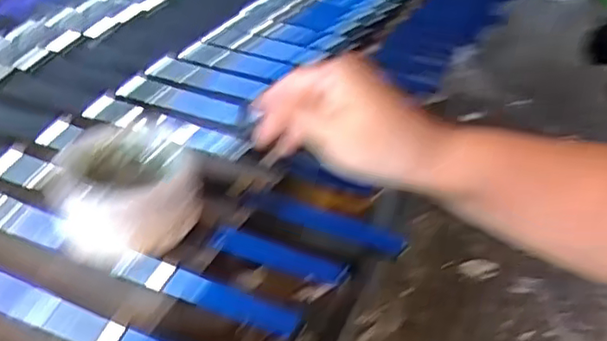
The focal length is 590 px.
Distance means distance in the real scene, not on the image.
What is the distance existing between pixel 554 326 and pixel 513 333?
0.10 m

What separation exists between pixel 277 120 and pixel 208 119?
0.16 m

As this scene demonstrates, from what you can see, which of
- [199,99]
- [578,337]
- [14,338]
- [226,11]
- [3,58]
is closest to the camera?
[14,338]

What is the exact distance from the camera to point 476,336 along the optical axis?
1342 millimetres

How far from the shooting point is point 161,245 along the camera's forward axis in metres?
0.36

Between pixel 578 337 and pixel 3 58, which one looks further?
pixel 578 337

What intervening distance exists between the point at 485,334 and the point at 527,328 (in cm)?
10.0

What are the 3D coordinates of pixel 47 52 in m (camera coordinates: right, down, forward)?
(-0.258, -0.119, 0.596)

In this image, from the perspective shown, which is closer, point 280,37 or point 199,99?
point 199,99

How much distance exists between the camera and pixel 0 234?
383mm

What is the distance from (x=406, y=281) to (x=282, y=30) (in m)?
0.95

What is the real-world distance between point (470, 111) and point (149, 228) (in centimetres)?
195.6

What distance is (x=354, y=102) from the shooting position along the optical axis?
339 mm

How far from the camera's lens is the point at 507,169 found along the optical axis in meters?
0.37

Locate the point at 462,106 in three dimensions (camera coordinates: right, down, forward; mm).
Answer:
(561, -228, 2085)

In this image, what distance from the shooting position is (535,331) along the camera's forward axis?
1350 millimetres

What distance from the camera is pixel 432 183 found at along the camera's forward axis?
35.6cm

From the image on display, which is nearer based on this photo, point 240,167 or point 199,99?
point 240,167

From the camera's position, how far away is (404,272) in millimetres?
1453

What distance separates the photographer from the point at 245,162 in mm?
461

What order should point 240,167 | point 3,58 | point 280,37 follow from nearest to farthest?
point 240,167, point 3,58, point 280,37

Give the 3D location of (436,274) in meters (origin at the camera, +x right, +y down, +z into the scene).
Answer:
(0.333, 0.262, 1.481)

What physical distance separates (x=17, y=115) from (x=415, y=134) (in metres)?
0.34
